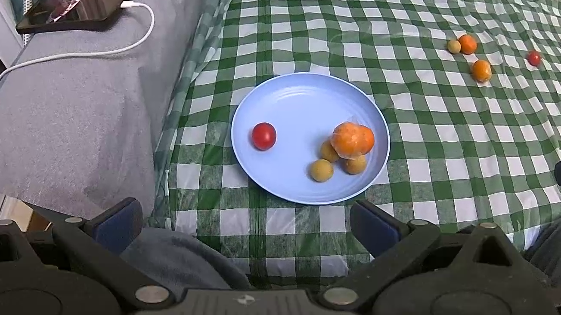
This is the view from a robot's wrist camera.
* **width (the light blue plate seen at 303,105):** 20 centimetres
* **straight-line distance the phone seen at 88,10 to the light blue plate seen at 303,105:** 30 centimetres
